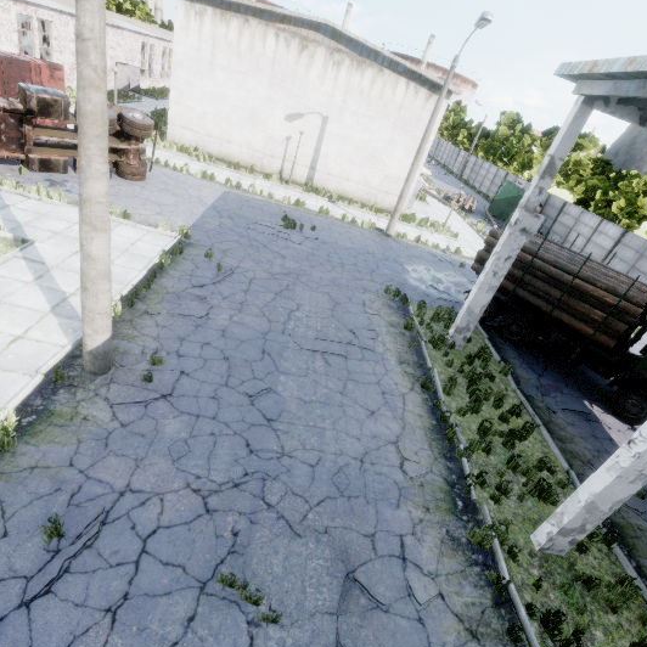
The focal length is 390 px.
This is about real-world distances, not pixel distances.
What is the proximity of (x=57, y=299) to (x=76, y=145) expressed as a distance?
10.9 metres

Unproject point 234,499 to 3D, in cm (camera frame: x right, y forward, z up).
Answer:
(-151, 659, -299)

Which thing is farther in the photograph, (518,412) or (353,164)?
(353,164)

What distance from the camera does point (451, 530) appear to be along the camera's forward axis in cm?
725

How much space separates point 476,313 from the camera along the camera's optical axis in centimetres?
1270

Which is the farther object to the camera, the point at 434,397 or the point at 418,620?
the point at 434,397

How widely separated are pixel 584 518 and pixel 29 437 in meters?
9.70

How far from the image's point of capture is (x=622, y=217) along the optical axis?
1312 inches

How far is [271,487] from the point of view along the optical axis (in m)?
6.98

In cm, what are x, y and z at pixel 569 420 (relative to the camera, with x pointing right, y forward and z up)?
(752, 1168, -296)

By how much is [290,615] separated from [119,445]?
12.9ft

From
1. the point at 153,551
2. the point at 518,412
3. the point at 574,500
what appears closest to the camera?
the point at 153,551

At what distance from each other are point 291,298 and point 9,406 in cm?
800

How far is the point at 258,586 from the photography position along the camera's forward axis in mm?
5556

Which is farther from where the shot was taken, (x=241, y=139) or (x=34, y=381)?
(x=241, y=139)

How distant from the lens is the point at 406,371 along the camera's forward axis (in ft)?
37.0

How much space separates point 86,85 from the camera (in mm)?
5420

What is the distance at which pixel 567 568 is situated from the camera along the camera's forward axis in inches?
286

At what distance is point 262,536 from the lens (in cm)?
613

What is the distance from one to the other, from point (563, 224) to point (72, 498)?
4146 cm

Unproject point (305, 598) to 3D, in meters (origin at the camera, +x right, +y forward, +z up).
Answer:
(-0.25, 5.56, -3.99)

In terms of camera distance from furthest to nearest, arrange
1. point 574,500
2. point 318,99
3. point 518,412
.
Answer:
1. point 318,99
2. point 518,412
3. point 574,500

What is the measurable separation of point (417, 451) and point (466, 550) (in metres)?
2.18
